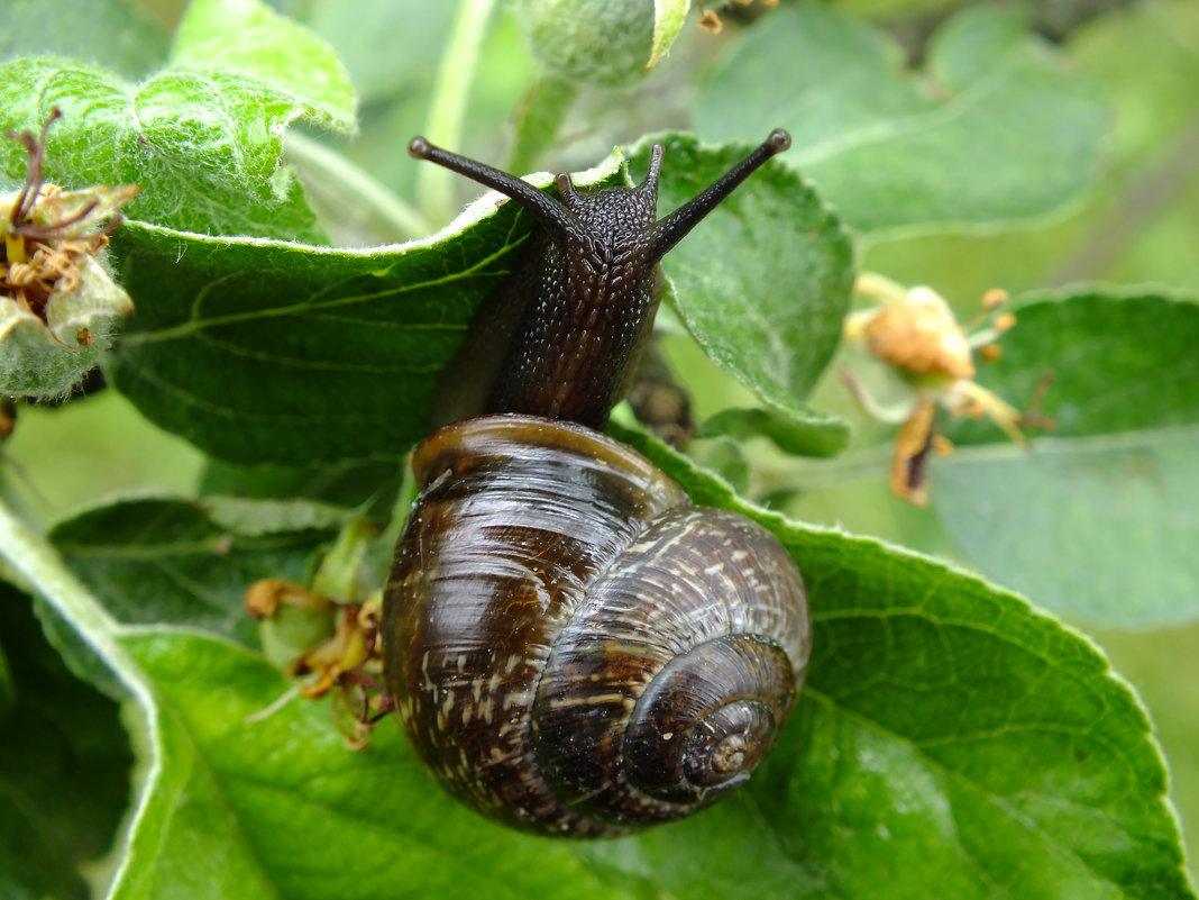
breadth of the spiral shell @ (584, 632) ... 0.020 m
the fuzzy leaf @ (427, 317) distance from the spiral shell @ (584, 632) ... 0.016 m
